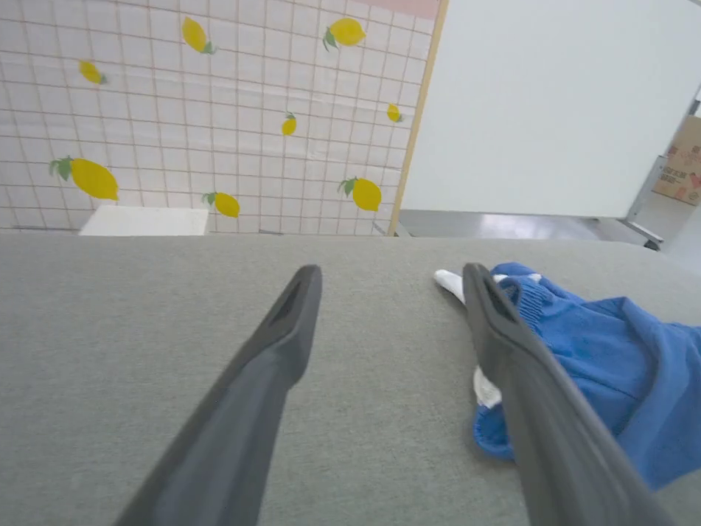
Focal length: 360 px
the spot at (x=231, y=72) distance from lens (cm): 71
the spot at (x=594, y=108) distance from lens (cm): 113
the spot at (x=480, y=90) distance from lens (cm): 102
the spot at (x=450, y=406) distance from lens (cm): 24
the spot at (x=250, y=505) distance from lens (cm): 7
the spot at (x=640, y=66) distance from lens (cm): 108
